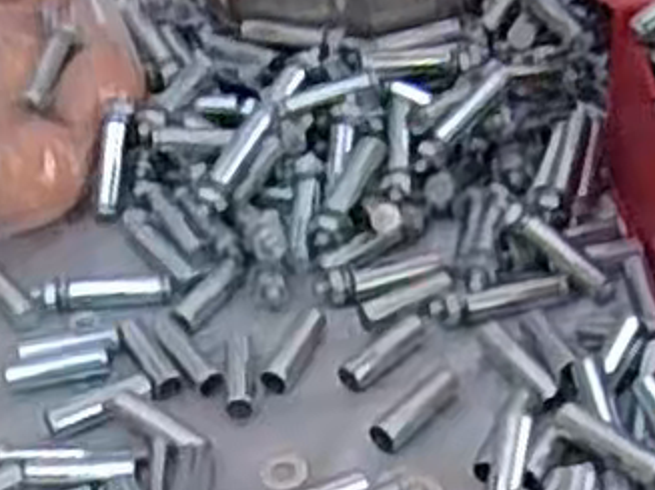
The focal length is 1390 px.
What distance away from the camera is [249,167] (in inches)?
23.39

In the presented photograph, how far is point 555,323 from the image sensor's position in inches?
21.01

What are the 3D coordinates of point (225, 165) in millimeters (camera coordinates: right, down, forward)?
(-44, -34, 593)

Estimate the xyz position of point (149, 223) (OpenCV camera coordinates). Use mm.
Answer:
(-76, -9, 591)

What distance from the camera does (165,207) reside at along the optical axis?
0.595 metres

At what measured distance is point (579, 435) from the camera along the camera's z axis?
0.478 meters

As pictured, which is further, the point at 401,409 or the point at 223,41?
the point at 223,41

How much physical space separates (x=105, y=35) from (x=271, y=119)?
10.7 cm

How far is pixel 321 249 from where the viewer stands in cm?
56.9

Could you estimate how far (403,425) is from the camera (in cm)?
50.0

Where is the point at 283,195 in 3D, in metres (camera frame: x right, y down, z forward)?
(-0.019, -0.021, 0.596)

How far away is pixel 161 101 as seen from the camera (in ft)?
2.055

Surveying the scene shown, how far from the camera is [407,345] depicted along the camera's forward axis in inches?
20.84

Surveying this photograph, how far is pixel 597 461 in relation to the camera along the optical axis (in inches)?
18.76

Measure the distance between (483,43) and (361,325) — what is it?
175 mm

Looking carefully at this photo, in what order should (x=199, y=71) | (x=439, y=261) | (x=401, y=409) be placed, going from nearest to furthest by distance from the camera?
(x=401, y=409) → (x=439, y=261) → (x=199, y=71)

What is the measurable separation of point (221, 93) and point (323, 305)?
141 millimetres

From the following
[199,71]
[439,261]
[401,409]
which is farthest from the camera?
[199,71]

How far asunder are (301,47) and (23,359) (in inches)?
7.98

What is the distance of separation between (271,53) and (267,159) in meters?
0.071

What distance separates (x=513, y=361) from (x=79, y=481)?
0.539 ft

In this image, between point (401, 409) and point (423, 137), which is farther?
point (423, 137)
